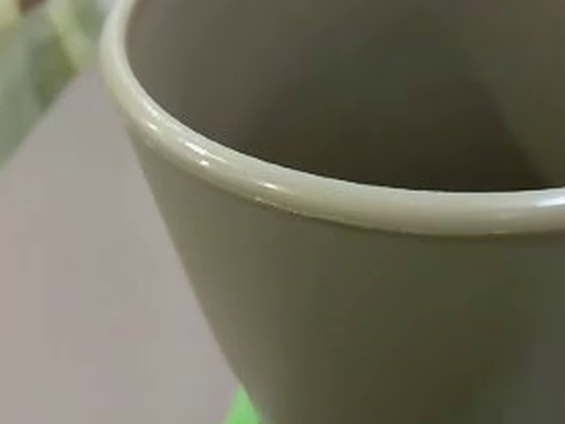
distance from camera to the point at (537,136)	12.2 cm.
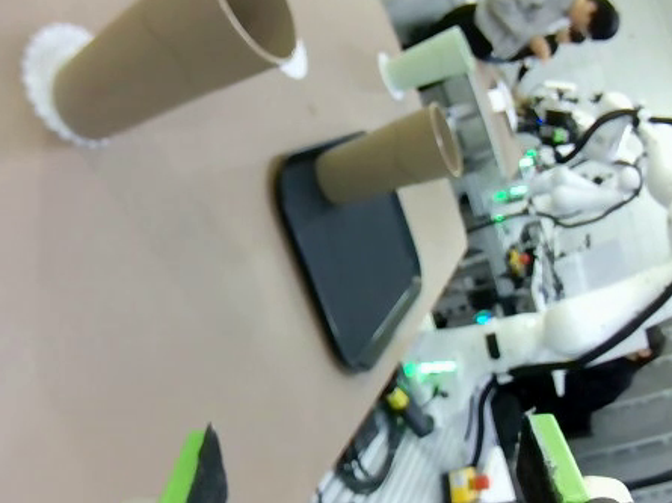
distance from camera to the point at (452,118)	243.5 cm.
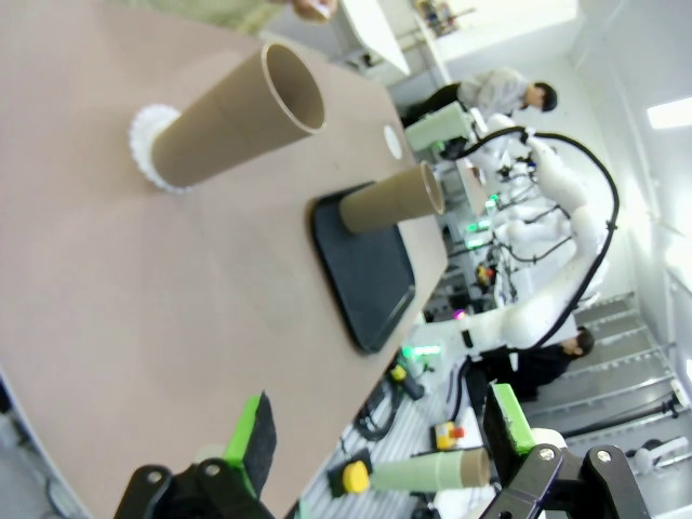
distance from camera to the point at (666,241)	307.6 cm.
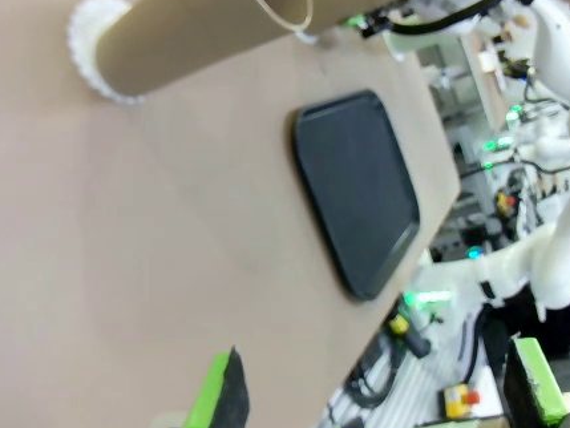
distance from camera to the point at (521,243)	101.7 cm.
